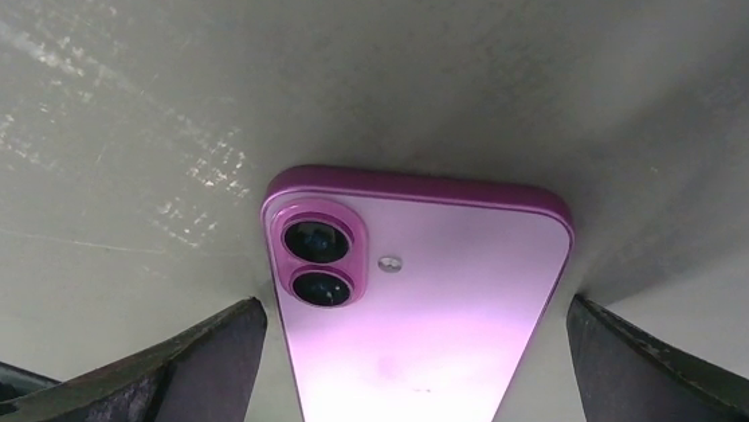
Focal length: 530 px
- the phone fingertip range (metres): 0.019
